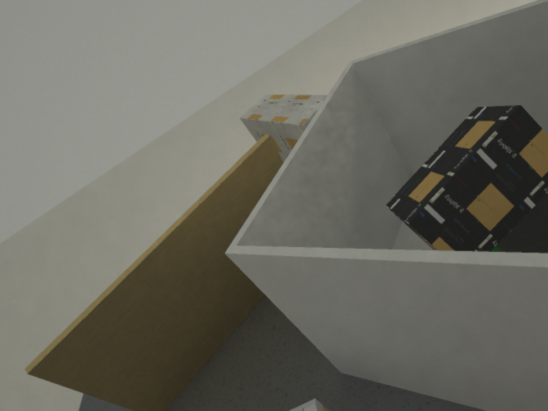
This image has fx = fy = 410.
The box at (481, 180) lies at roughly 11.5 inches from the camera.
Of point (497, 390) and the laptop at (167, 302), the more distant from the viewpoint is the laptop at (167, 302).
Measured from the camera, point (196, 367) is 22.9 inches away.
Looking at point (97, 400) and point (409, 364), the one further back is point (97, 400).
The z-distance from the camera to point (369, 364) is 15.6 inches.
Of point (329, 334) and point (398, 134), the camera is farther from point (398, 134).
